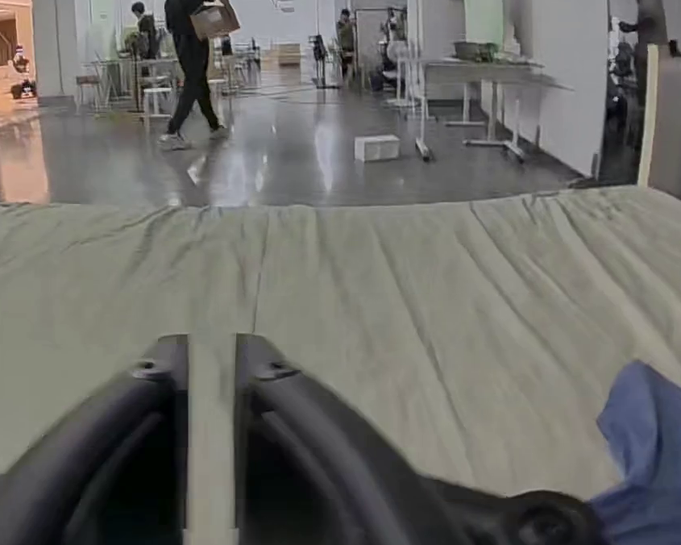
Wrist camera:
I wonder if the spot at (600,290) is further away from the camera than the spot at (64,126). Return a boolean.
false

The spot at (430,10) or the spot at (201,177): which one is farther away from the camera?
The spot at (430,10).

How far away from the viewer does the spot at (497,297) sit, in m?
Maybe 0.71 m.

